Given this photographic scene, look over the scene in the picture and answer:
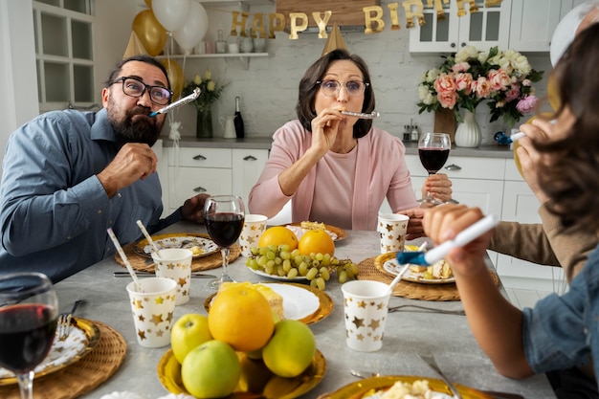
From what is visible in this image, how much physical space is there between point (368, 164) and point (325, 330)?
126 cm

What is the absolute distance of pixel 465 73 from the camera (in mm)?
3574

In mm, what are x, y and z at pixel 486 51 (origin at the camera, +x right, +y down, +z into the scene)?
(1281, -1015, 3625)

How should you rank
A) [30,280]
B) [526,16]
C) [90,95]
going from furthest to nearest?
[90,95], [526,16], [30,280]

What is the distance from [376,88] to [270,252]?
126 inches

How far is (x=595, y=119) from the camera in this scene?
0.68 m

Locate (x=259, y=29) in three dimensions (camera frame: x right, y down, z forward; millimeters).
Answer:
(-304, -1304, 4055)

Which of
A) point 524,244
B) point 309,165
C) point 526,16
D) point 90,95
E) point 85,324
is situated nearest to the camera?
point 85,324

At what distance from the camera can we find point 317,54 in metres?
4.25

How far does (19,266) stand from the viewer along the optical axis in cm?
156

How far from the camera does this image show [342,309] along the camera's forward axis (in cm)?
108

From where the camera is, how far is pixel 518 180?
344 cm

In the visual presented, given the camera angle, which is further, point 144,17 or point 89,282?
point 144,17

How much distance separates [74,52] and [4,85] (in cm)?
99

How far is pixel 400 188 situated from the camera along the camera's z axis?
7.11 feet

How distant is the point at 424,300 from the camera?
1.13 meters

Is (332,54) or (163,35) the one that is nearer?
(332,54)

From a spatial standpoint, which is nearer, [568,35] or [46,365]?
[46,365]

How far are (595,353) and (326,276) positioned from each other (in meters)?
0.58

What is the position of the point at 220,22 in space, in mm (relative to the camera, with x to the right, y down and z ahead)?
(-653, -1464, 4379)

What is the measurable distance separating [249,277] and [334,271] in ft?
0.69

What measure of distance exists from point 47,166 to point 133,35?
2.49 m

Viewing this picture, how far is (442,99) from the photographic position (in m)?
3.62
